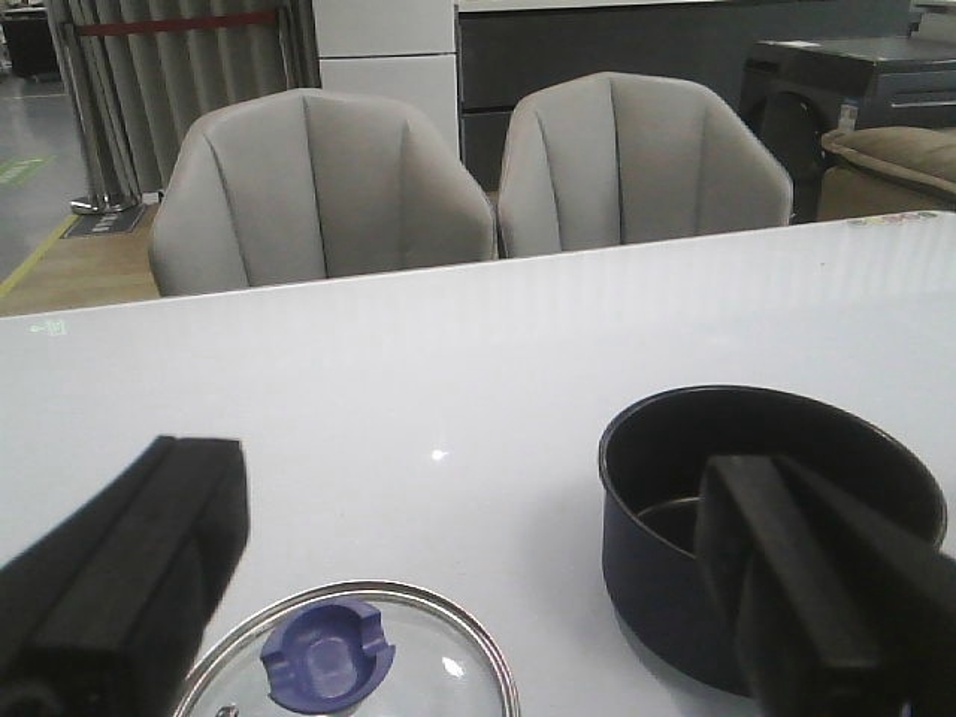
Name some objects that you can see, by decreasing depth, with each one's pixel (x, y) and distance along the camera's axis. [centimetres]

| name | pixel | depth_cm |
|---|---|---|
| brown cushion | [916, 157] | 164.5 |
| beige upholstered chair | [599, 160] | 121.2 |
| beige upholstered chair | [295, 185] | 110.5 |
| black bowl | [653, 456] | 47.6 |
| glass pot lid | [356, 649] | 34.8 |

